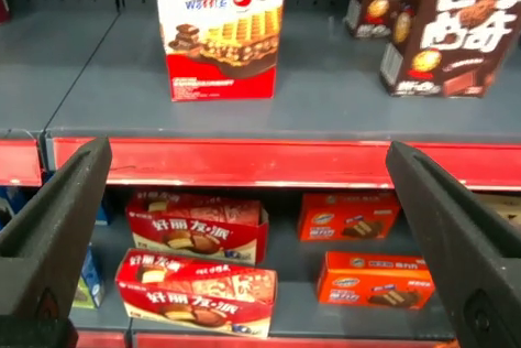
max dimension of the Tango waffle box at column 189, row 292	22.4 cm
